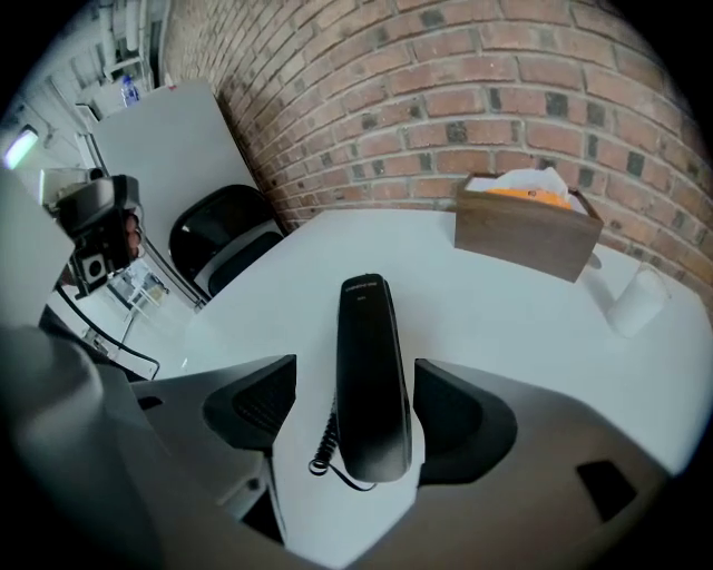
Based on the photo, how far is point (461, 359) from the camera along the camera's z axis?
149 millimetres

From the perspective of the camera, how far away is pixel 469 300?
0.626 feet

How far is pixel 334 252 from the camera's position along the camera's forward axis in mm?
368

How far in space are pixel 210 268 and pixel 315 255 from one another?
49.2cm

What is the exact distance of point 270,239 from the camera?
70.3 centimetres

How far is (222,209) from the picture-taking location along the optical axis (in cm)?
50.2

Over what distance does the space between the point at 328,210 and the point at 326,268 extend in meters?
0.36

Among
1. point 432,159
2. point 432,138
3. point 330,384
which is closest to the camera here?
point 330,384

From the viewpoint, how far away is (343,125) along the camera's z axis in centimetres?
34.2

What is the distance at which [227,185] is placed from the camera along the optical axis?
0.53 meters

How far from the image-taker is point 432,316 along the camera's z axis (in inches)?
7.65

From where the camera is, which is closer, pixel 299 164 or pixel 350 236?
pixel 350 236

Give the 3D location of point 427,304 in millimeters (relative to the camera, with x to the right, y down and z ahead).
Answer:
(96, 33, 209)

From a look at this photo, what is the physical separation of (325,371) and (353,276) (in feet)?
0.52

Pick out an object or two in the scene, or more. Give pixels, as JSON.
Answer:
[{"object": "handset", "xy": [371, 377]}]

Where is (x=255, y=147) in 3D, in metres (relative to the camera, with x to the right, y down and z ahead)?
(-0.434, -0.584, 0.565)

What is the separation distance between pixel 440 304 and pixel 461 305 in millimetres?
27

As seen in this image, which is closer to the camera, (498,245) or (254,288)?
(498,245)
